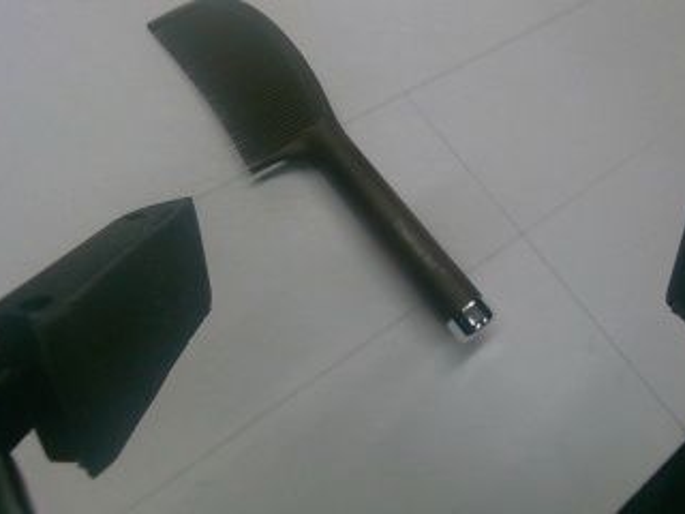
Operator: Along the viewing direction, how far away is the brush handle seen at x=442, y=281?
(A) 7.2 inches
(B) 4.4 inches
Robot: A
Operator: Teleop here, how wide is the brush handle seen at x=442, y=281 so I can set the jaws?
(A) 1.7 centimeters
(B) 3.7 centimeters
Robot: A
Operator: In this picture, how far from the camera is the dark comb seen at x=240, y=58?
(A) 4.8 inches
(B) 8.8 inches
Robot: B
